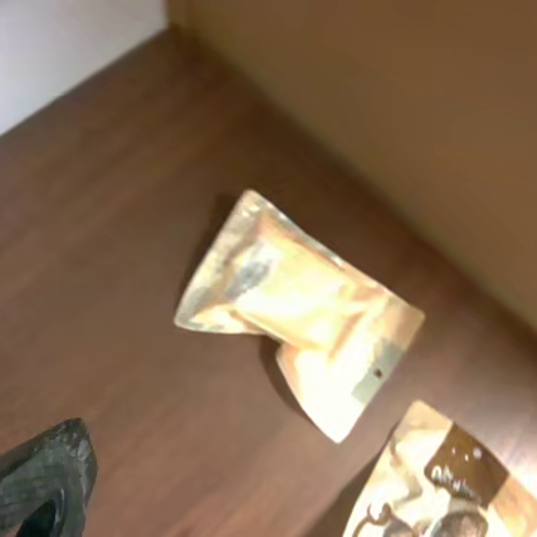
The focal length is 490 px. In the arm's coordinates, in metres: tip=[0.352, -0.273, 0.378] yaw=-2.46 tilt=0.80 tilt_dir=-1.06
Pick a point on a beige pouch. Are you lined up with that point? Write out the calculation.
Beige pouch: at (273, 288)
Spot straight below the gripper: (262, 443)
Error right in the picture ≈ 0.001 m
Error up in the picture ≈ 0.144 m
Picture right, in the arm's axes = (cos(yaw), sin(yaw)) = (cos(-2.46), sin(-2.46)) = (-0.777, -0.630)
Picture up, in the arm's axes = (-sin(yaw), cos(yaw)) = (0.630, -0.777)
Move = error right * picture right + error up * picture up = 0.001 * (-0.777, -0.630) + 0.144 * (0.630, -0.777) = (0.090, -0.113) m
Goal = tip + move = (0.352, -0.273) + (0.090, -0.113) = (0.442, -0.386) m
Distance to move = sqrt(0.090^2 + (-0.113)^2) = 0.144 m
Lined up (within 0.02 m)? 0.144 >= 0.02, so no
